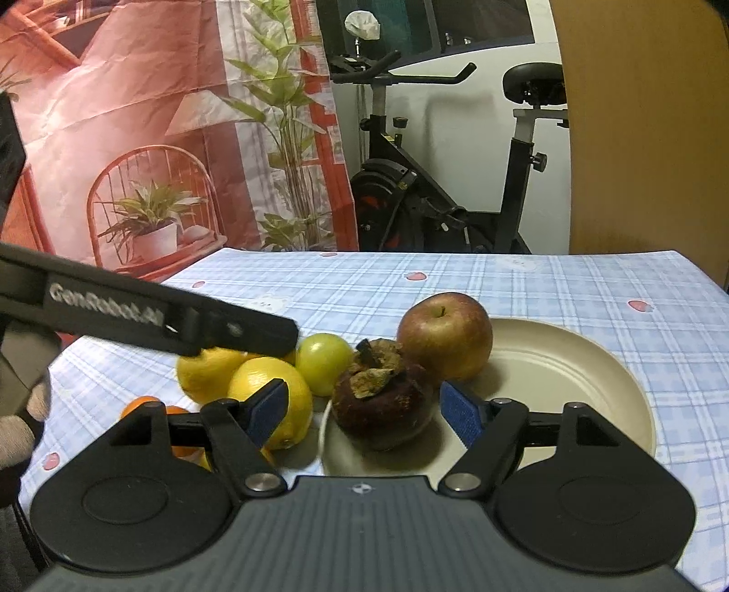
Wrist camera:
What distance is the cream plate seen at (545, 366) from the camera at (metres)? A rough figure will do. About 0.21 m.
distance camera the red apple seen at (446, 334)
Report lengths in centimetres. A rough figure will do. About 20 cm.
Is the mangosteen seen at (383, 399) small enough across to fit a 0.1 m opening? Yes.
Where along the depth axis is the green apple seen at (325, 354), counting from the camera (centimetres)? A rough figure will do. About 23 cm.
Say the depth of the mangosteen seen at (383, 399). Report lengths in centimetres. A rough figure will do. About 16 cm.
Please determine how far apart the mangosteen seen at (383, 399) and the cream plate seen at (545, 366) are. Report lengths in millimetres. About 129 mm.
